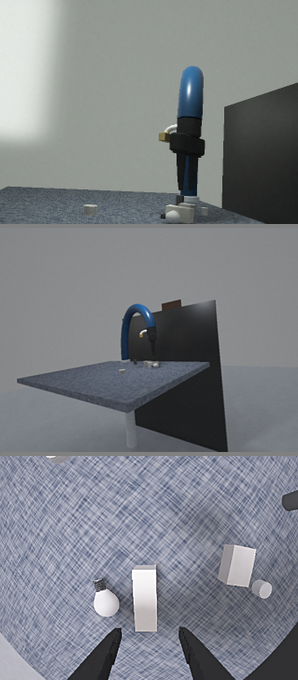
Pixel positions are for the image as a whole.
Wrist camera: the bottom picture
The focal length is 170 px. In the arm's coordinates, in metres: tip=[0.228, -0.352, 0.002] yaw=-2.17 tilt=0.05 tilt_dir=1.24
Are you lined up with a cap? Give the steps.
Cap: pixel (261, 588)
Where the gripper would land: (152, 612)
Error right in the image ≈ 0.137 m
Error up in the image ≈ 0.015 m
Image right, in the arm's axes = (cos(yaw), sin(yaw)) = (cos(-2.17), sin(-2.17)) = (-0.564, -0.826)
Image up, in the arm's axes = (-sin(yaw), cos(yaw)) = (0.826, -0.564)
Move = error right × image right + error up × image up = 0.137 × (-0.564, -0.826) + 0.015 × (0.826, -0.564) = (-0.065, -0.122) m
New position = tip + move = (0.228, -0.352) + (-0.065, -0.122) = (0.163, -0.474) m
Distance to move = √((-0.065)² + (-0.122)²) = 0.138 m
Lined up (within 0.02 m)? 0.138 ≥ 0.02, so no
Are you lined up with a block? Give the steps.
Block: pixel (144, 597)
Where the gripper would land: (152, 612)
Error right in the image ≈ -0.008 m
Error up in the image ≈ 0.017 m
Image right, in the arm's axes = (cos(yaw), sin(yaw)) = (cos(-2.17), sin(-2.17)) = (-0.564, -0.826)
Image up, in the arm's axes = (-sin(yaw), cos(yaw)) = (0.826, -0.564)
Move = error right × image right + error up × image up = -0.008 × (-0.564, -0.826) + 0.017 × (0.826, -0.564) = (0.019, -0.003) m
New position = tip + move = (0.228, -0.352) + (0.019, -0.003) = (0.247, -0.355) m
Distance to move = √(0.019² + (-0.003)²) = 0.019 m
Lined up (within 0.02 m)? 0.019 < 0.02, so yes
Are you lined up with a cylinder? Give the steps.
Cylinder: pixel (296, 499)
Where the gripper would land: (152, 612)
Error right in the image ≈ 0.192 m
Error up in the image ≈ 0.127 m
Image right, in the arm's axes = (cos(yaw), sin(yaw)) = (cos(-2.17), sin(-2.17)) = (-0.564, -0.826)
Image up, in the arm's axes = (-sin(yaw), cos(yaw)) = (0.826, -0.564)
Move = error right × image right + error up × image up = 0.192 × (-0.564, -0.826) + 0.127 × (0.826, -0.564) = (-0.003, -0.230) m
New position = tip + move = (0.228, -0.352) + (-0.003, -0.230) = (0.225, -0.582) m
Distance to move = √((-0.003)² + (-0.230)²) = 0.230 m
Lined up (within 0.02 m)? 0.230 ≥ 0.02, so no
